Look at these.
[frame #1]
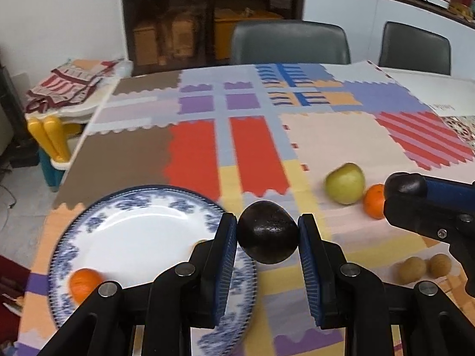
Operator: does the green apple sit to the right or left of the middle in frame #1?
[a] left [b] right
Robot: [b] right
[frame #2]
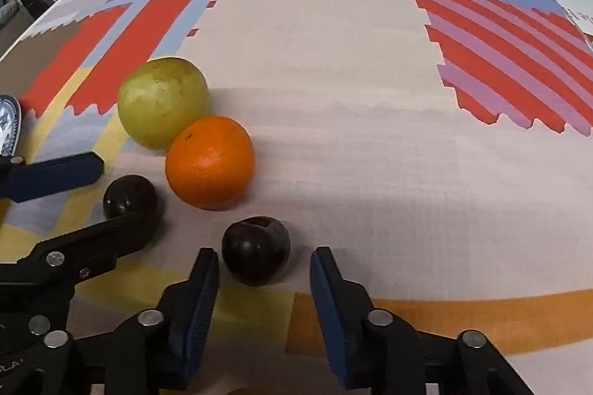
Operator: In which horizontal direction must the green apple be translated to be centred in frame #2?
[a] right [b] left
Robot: [a] right
